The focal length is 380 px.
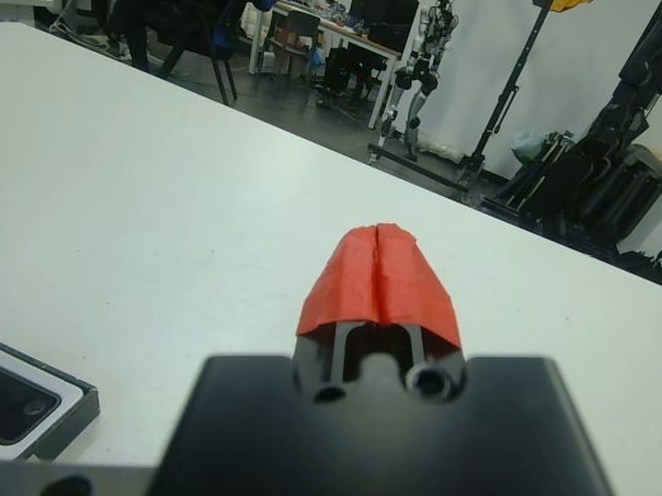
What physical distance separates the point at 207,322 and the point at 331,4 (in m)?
3.684

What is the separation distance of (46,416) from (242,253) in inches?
7.41

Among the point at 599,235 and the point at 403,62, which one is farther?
the point at 403,62

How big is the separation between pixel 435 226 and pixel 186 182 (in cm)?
30.1

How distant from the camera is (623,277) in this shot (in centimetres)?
52.7

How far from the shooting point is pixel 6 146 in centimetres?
38.4

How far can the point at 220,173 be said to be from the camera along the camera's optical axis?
452 millimetres

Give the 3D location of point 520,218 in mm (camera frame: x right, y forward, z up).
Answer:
(930, 1787, 145)

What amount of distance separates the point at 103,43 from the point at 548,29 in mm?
2987

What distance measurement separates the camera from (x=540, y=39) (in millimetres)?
2520

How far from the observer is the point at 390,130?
300.7 cm

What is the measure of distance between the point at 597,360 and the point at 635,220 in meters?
2.559

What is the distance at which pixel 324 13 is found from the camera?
316.0cm

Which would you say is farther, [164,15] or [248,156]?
[164,15]

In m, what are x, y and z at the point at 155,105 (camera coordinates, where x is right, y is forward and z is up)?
(-0.239, 0.562, 0.195)

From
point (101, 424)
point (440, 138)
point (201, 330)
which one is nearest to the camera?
point (101, 424)

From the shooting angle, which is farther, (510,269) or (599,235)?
(599,235)

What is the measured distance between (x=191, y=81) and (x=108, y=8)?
89.0cm

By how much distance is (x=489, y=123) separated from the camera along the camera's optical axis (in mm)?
2444

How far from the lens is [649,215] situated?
224.3 cm

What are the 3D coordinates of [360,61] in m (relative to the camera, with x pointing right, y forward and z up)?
(0.262, 3.392, 1.626)

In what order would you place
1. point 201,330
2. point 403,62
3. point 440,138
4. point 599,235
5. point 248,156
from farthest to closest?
point 440,138, point 403,62, point 599,235, point 248,156, point 201,330

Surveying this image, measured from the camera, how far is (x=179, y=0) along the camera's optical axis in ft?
7.859
